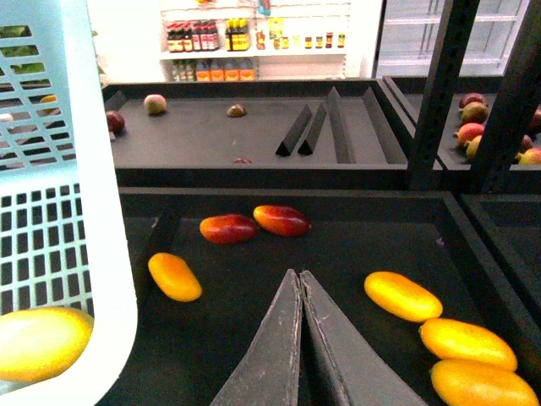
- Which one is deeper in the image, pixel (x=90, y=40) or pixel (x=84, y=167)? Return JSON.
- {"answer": "pixel (x=90, y=40)"}
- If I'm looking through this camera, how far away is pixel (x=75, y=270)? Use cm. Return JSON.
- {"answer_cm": 32.4}
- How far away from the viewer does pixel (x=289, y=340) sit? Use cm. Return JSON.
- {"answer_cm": 7.1}
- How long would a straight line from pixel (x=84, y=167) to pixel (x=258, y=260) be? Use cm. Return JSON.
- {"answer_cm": 52.2}
